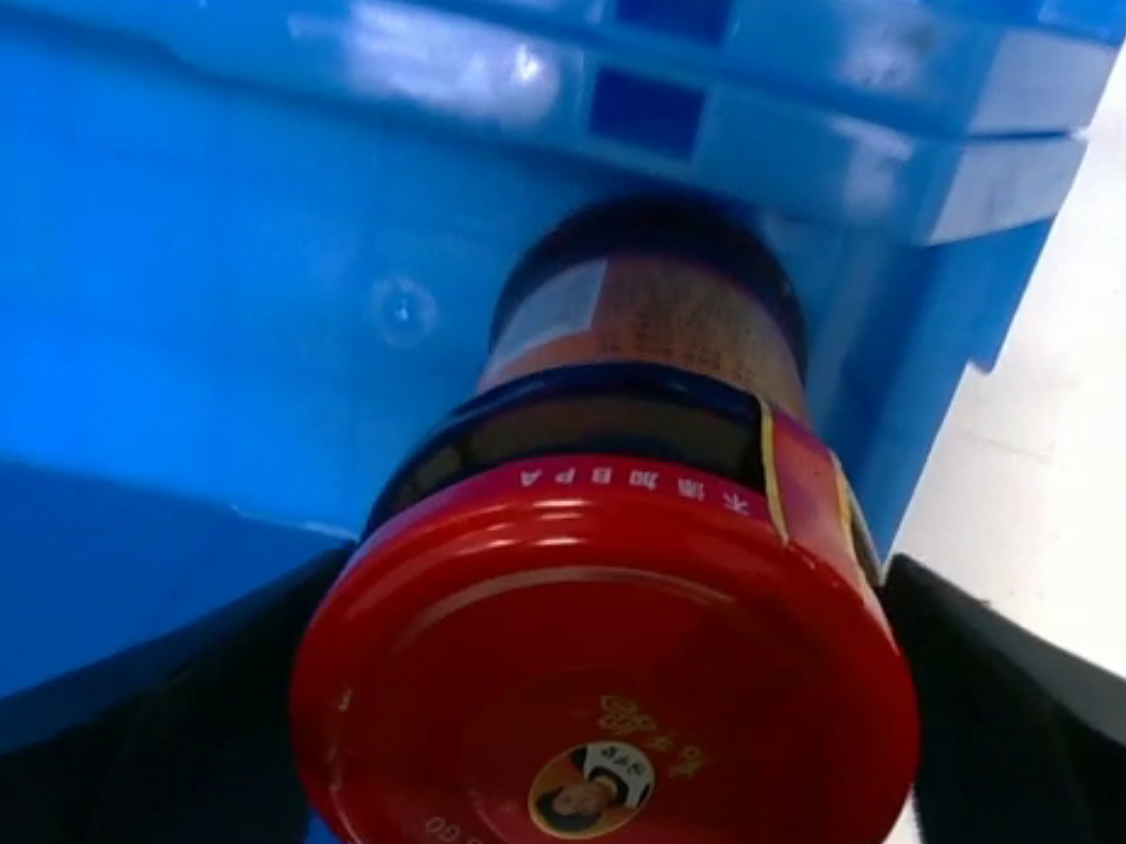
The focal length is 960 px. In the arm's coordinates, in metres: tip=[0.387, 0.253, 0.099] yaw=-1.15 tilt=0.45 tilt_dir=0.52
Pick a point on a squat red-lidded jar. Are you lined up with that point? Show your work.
Squat red-lidded jar: at (604, 709)
Going straight down, the gripper lands at: (619, 573)
Offset right in the image ≈ 0.003 m
Offset up in the image ≈ 0.017 m (measured parallel to the ground, though from here the point appears below the landing spot)
Image right, in the arm's axes = (cos(yaw), sin(yaw)) = (cos(-1.15), sin(-1.15)) = (0.408, -0.913)
Image up, in the arm's axes = (-sin(yaw), cos(yaw)) = (0.913, 0.408)
Move = offset right × image right + offset up × image up = 0.003 × (0.408, -0.913) + 0.017 × (0.913, 0.408) = (0.017, 0.004) m
Goal = tip + move = (0.387, 0.253) + (0.017, 0.004) = (0.404, 0.257) m
Length of the move = √(0.017² + 0.004²) = 0.017 m
Lined up (within 0.02 m)? 0.017 < 0.02, so yes
